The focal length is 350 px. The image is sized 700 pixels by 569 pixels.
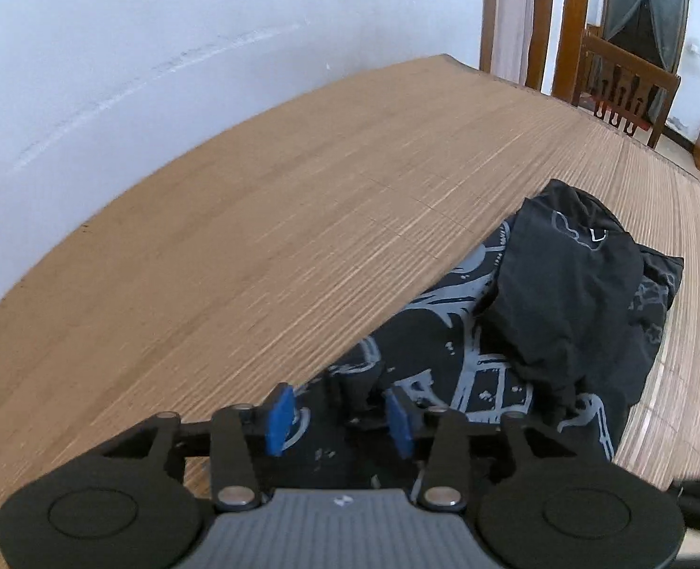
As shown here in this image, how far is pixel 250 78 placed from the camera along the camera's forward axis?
1.732 ft

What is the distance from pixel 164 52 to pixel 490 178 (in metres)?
0.50

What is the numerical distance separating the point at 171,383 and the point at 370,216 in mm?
249

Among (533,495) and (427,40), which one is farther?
(427,40)

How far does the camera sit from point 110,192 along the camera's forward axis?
17.04 inches

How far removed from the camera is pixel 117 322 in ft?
0.97

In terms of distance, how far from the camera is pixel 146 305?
1.008 feet

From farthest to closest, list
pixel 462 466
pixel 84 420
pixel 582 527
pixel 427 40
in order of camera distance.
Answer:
pixel 427 40 > pixel 84 420 > pixel 462 466 > pixel 582 527

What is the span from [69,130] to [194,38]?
23.4cm

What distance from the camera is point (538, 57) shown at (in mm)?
1261

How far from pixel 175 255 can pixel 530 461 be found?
14.59 inches

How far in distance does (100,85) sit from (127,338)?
0.36 m

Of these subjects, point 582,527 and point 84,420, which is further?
point 84,420

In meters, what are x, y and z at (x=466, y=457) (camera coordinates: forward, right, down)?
(0.070, 0.027, 0.039)

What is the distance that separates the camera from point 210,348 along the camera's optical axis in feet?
0.90

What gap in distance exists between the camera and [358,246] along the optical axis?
335 millimetres

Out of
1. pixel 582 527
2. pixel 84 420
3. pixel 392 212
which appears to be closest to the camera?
pixel 582 527

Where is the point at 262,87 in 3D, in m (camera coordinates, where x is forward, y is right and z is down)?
(0.554, -0.156, -0.358)

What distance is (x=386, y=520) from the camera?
51 millimetres

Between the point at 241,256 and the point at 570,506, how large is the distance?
334 millimetres

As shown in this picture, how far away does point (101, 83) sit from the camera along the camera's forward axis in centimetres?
33.4

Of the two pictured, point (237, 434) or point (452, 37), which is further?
point (452, 37)

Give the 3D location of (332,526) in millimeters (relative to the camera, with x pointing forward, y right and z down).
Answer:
(49, -3, 40)
